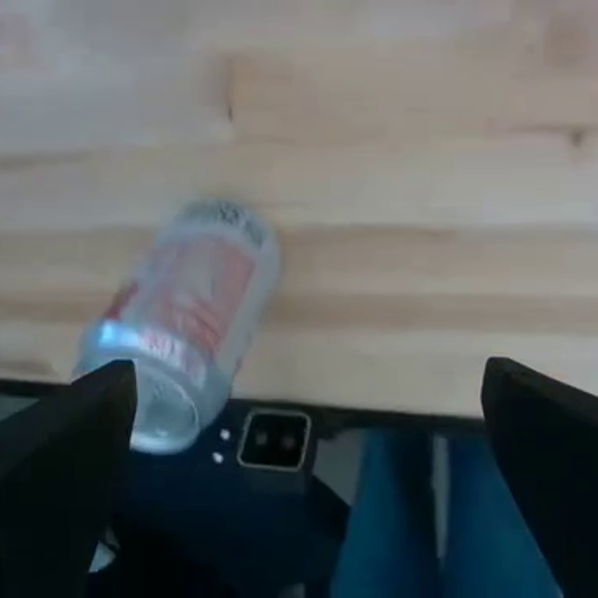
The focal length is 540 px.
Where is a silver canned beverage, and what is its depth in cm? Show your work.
Location: (176, 324)
Edge pixels: (129, 281), (239, 364)
Apparent size = √((239 − 129)² + (364 − 281)²) = 138 px
Physical size ≈ 5.7 cm
Distance from the camera = focal length × physical size ÷ apparent size = 540 × 5.7 ÷ 138 = 22.3 cm
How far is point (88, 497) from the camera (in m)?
0.08
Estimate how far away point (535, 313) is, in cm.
28.3
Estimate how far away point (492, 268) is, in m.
0.27
